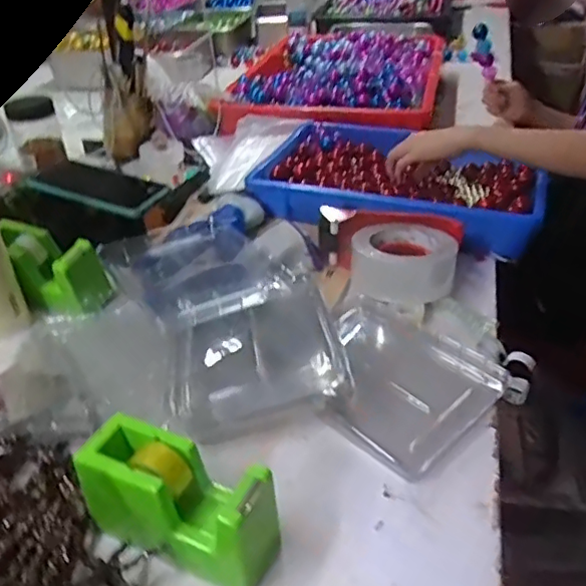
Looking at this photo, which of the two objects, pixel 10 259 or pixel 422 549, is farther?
pixel 10 259

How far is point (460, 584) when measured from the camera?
1.277 feet

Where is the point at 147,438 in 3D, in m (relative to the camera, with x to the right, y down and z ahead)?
(-0.101, 0.101, 0.408)

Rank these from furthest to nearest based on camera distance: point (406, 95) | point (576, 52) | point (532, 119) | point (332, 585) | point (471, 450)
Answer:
point (576, 52), point (532, 119), point (406, 95), point (471, 450), point (332, 585)

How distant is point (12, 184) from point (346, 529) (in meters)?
0.592

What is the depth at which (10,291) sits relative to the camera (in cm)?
60.3

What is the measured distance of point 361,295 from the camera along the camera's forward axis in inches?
24.68

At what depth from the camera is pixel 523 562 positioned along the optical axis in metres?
0.712

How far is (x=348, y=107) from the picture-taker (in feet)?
2.988

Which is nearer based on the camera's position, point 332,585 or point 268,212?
point 332,585

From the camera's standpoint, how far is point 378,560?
407 millimetres

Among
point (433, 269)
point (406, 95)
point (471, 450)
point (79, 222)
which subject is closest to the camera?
point (471, 450)

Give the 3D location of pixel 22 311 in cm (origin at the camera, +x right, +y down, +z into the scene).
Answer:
(-28.2, 1.9, 61.9)

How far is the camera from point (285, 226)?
2.219ft

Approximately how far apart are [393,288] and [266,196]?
0.749 feet

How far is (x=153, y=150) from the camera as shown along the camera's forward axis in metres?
0.874

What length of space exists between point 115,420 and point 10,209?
435 mm

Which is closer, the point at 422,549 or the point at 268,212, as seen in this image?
the point at 422,549

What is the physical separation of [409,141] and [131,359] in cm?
49.7

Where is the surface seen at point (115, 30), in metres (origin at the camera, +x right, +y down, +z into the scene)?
(-0.250, -0.370, 0.836)

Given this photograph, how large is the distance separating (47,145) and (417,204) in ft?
1.695

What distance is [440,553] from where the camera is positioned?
0.407 m

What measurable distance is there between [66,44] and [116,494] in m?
1.167
